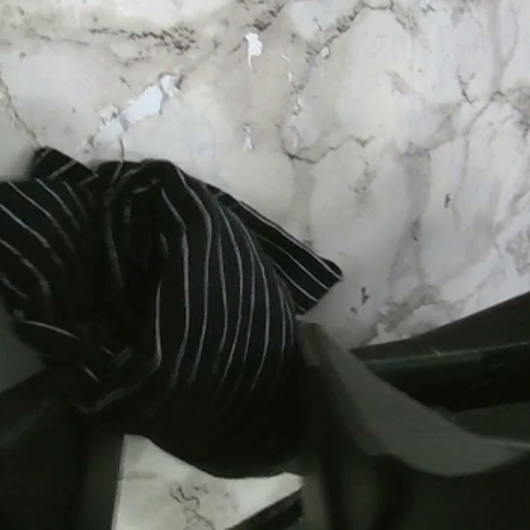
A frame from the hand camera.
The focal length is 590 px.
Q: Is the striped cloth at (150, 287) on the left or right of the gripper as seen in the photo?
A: Easy: left.
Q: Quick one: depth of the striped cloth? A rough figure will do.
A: 125 mm.
